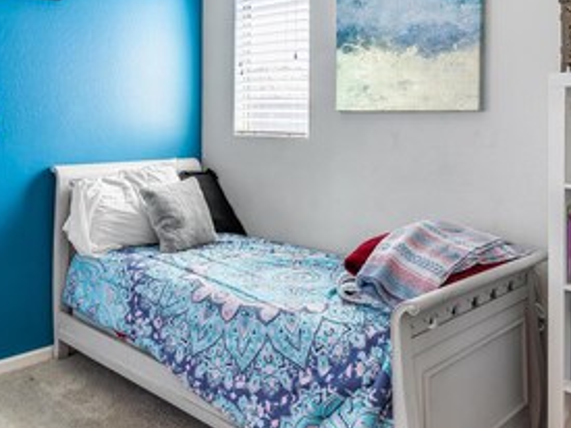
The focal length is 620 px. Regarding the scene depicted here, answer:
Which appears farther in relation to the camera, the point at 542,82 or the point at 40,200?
the point at 40,200

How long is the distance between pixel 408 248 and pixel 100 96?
6.25ft

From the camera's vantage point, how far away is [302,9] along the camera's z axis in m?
3.25

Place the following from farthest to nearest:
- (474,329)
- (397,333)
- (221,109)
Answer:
1. (221,109)
2. (474,329)
3. (397,333)

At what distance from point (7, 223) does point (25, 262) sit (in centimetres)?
23

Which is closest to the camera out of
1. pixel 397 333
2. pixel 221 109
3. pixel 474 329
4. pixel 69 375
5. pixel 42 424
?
pixel 397 333

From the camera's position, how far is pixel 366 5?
2943 mm

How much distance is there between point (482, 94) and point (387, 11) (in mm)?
600

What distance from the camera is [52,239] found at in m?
3.15

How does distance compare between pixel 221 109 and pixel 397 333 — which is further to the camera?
pixel 221 109

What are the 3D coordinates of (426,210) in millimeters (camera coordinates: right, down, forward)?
(616, -32, 2905)

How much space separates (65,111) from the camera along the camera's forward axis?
3107 millimetres

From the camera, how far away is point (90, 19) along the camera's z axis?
3.13m

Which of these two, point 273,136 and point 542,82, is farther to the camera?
point 273,136

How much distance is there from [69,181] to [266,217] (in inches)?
44.1

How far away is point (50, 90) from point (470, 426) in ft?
7.74

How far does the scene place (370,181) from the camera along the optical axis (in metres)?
3.09

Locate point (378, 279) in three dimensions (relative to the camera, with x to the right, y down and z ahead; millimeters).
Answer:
(296, 203, 2160)

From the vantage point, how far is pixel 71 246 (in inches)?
125

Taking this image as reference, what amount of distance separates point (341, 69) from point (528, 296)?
1.31 meters

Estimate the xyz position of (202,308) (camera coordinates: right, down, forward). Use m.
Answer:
(-0.33, 0.35, 2.43)

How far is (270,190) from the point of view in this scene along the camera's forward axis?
139 inches

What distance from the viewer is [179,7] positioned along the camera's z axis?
11.8ft
